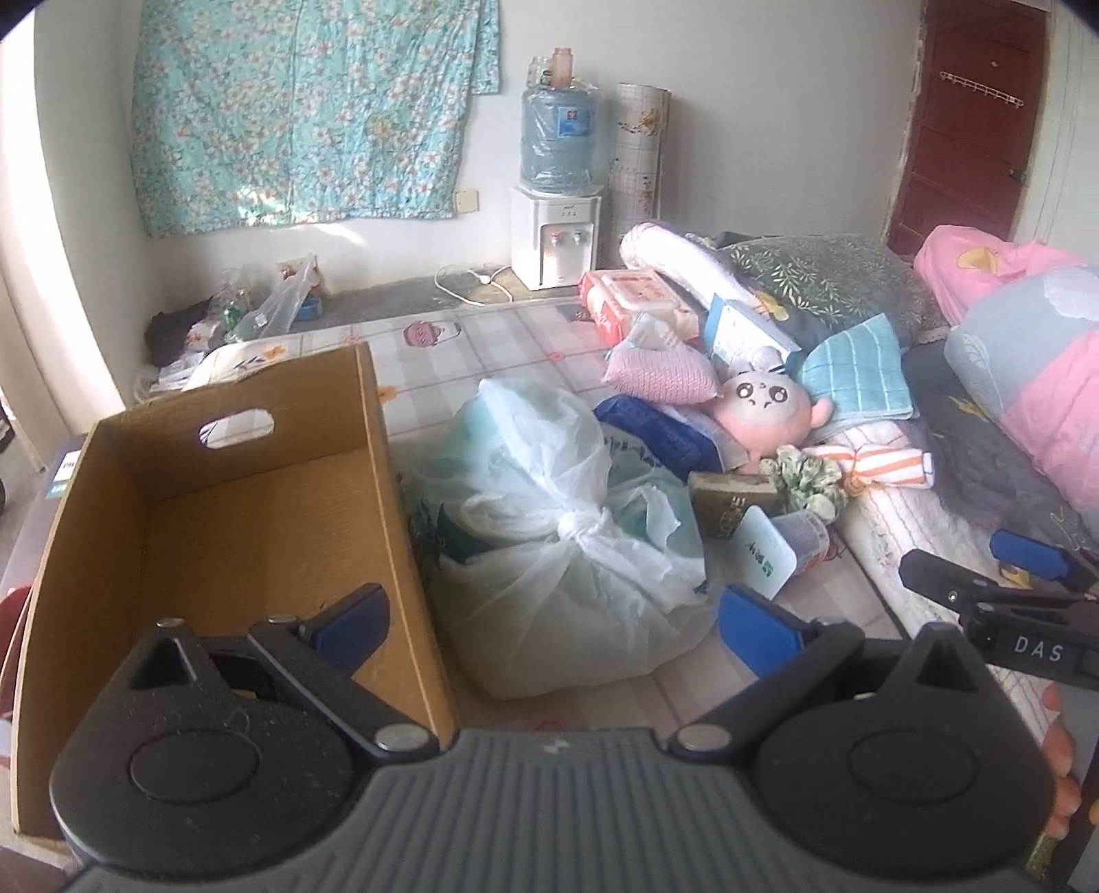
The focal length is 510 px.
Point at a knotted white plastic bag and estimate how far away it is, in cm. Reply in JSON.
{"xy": [564, 550], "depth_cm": 30.5}
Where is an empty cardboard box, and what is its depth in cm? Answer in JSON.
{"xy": [227, 523], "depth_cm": 40.8}
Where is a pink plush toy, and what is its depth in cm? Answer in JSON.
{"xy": [763, 413], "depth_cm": 44.0}
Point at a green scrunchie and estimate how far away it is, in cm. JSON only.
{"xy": [804, 475], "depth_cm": 40.2}
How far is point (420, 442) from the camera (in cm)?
50.1
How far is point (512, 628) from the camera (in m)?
0.290
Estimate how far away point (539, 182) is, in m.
1.604
